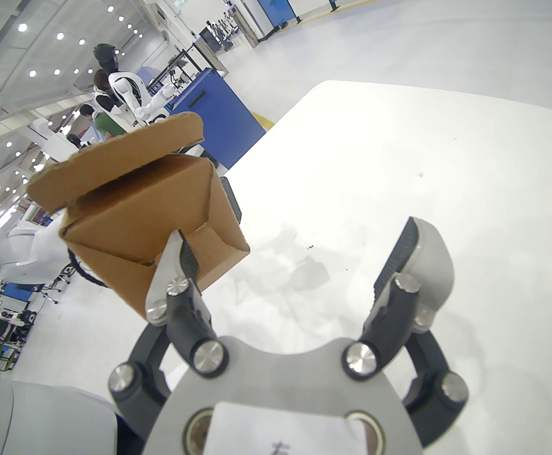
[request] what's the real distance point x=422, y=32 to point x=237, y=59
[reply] 4.61 m
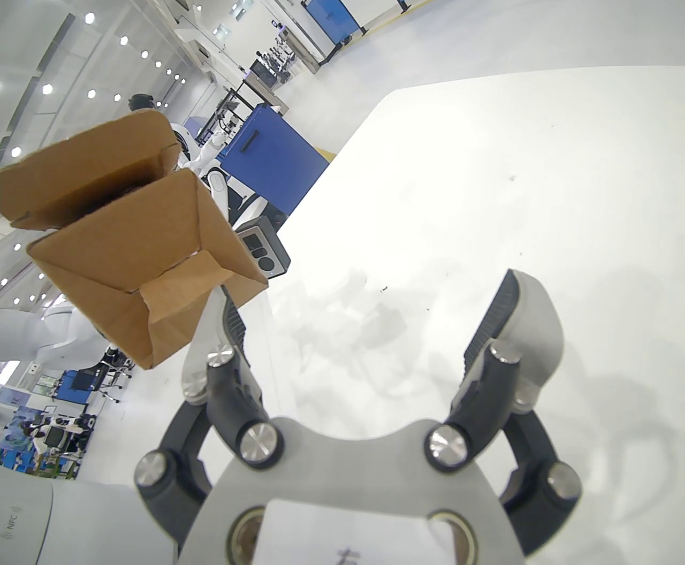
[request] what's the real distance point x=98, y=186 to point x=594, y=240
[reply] 0.35 m
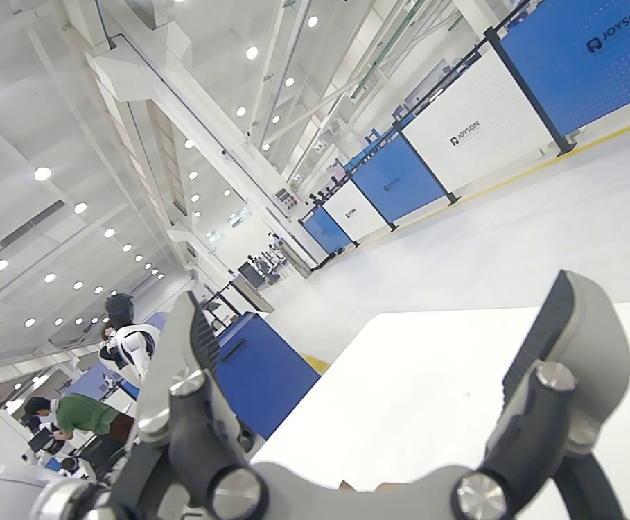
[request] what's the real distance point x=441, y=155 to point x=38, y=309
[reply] 7.30 m
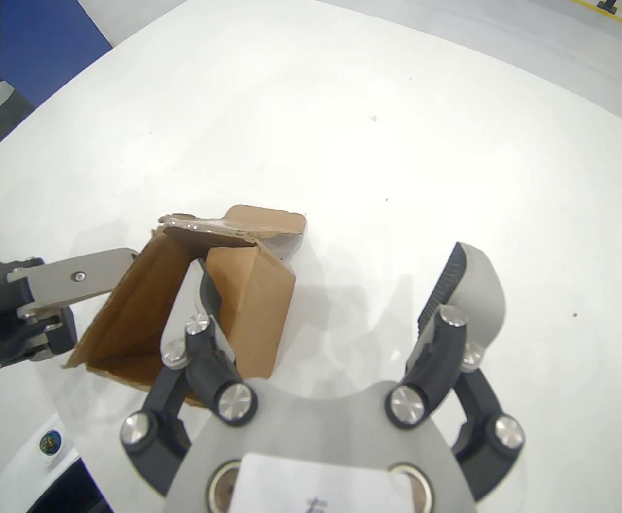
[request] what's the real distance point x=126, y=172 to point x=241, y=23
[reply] 0.32 m
